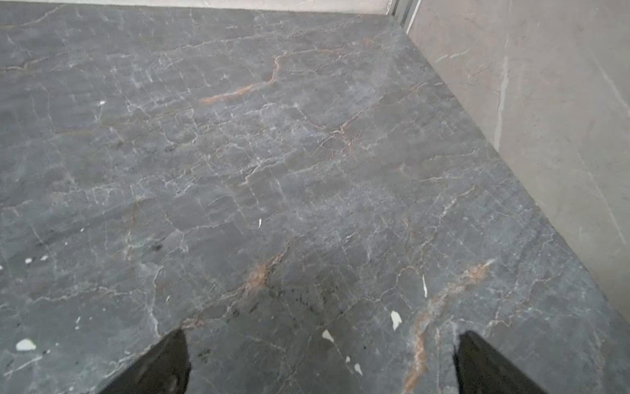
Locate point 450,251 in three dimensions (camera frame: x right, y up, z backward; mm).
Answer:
(110, -41, -218)

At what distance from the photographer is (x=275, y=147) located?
0.807 feet

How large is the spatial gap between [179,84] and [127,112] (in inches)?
2.11

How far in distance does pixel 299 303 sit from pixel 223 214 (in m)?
0.082

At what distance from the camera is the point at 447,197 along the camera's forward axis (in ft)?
0.807

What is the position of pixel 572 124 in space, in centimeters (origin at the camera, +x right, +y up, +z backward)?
(26.5, 7.0, -26.8)

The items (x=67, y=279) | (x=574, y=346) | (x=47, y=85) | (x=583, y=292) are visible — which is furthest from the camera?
(x=47, y=85)

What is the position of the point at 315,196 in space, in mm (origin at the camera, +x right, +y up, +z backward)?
(0, 1, -226)

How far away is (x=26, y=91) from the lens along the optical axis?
23.8 centimetres

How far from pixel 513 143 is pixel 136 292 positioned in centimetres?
40.6

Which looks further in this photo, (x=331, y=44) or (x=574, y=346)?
(x=331, y=44)

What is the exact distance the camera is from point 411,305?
19.1 centimetres

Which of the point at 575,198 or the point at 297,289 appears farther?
the point at 575,198

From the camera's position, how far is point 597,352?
19.2cm

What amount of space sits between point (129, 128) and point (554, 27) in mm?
420

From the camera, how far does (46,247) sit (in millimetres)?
179

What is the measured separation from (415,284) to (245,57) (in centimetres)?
27.9

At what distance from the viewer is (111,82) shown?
10.18 inches

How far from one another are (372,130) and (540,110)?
0.196 m

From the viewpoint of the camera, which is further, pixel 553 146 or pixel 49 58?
pixel 553 146

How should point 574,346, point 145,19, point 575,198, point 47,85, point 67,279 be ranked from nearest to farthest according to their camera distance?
point 67,279, point 574,346, point 47,85, point 575,198, point 145,19

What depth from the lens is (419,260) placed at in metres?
0.210

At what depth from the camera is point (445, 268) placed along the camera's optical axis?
0.686 ft
